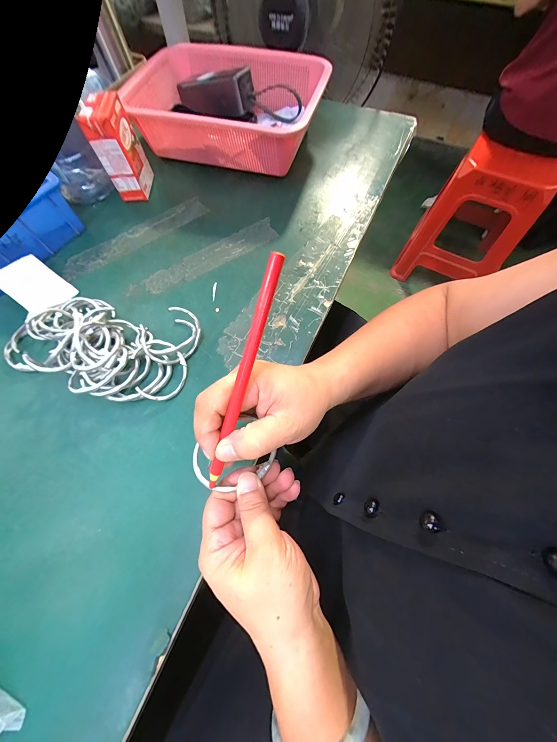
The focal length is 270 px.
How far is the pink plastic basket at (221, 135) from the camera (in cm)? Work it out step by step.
Edges: (122, 87), (311, 119)
True span across the view ~ 31.8 cm
Apparent span = sqrt((311 - 122)**2 + (119 - 87)**2) = 192 px
Distance from the camera = focal length * true span / apparent span = 270 * 31.8 / 192 = 44.7 cm
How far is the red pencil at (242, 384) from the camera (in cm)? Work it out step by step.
Edges: (278, 252), (211, 487)
True span across the view ~ 15.8 cm
Apparent span = sqrt((278 - 211)**2 + (487 - 252)**2) = 244 px
Distance from the camera = focal length * true span / apparent span = 270 * 15.8 / 244 = 17.5 cm
